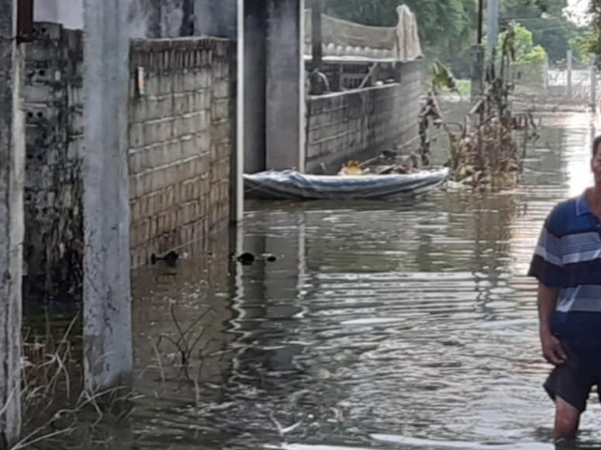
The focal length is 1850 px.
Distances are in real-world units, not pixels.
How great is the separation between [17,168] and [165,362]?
307 cm

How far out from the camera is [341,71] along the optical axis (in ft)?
117

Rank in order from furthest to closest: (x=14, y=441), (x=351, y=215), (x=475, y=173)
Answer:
(x=475, y=173)
(x=351, y=215)
(x=14, y=441)

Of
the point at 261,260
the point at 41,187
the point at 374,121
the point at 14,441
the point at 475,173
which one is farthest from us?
the point at 374,121

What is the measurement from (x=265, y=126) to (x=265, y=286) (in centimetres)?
973

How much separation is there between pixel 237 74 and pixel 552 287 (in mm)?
12370

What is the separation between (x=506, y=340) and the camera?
1275 cm

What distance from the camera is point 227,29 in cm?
2051

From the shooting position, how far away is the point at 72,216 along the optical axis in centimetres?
1448

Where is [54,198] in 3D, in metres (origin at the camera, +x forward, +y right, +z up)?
(14.27, -1.87, 0.20)

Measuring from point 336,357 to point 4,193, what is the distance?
3.83 metres

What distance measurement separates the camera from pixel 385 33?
4345 cm

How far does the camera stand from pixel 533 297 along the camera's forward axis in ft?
49.5

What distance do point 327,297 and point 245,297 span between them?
663mm

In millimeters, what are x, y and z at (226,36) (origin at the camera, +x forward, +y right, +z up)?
(20452, -815, 2077)

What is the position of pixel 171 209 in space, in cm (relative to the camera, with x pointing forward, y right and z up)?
(1767, -122, 15)

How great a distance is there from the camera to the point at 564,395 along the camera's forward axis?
8738 millimetres

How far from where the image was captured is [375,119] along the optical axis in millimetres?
34115

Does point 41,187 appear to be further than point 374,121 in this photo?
No

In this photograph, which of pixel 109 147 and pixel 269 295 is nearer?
pixel 109 147

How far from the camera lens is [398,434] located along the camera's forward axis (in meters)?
9.59

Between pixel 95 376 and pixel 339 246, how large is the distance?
364 inches

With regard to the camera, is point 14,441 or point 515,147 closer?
point 14,441
